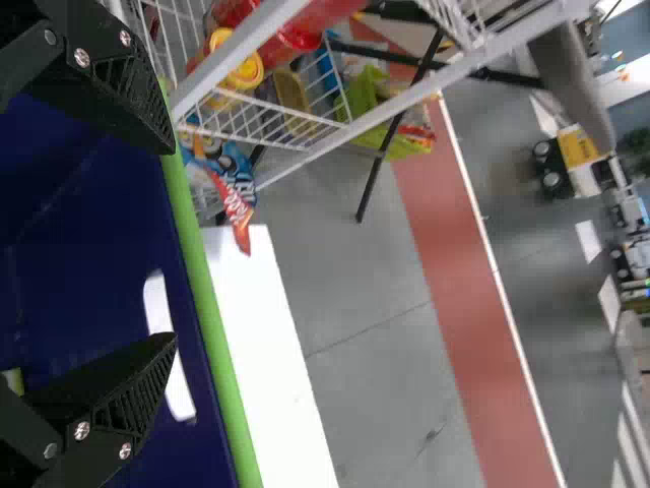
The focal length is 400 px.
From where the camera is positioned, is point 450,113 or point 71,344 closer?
point 71,344

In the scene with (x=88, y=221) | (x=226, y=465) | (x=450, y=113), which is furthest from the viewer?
(x=450, y=113)

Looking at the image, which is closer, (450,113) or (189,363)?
(189,363)

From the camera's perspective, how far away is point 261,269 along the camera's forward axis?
735 mm

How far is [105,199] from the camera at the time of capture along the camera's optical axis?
32.5cm

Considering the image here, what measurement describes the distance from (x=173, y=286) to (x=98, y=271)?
107 mm

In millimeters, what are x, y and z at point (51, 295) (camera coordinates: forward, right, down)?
(392, -275, 53)

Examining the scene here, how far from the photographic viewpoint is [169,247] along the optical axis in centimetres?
27.7

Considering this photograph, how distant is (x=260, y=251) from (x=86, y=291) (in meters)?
0.404

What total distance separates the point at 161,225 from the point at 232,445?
154 mm

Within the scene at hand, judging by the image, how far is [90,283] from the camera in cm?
34.5

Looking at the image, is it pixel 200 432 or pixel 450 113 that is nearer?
pixel 200 432

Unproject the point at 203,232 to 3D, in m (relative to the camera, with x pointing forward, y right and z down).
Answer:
(0.665, -0.209, -0.016)

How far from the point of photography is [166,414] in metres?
0.286

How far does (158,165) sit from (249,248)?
37.0 cm

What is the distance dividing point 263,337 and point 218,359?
1.498 feet

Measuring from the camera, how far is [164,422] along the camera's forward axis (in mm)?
288

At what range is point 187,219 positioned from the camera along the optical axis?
10.76 inches

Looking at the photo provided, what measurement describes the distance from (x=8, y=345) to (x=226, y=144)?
0.387 m

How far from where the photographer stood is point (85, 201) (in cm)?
34.5

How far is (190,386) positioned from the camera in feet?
0.877

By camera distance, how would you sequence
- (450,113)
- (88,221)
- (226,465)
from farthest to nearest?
(450,113) > (88,221) > (226,465)

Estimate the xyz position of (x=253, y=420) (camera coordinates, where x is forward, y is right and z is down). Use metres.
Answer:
(0.650, -0.124, 0.292)
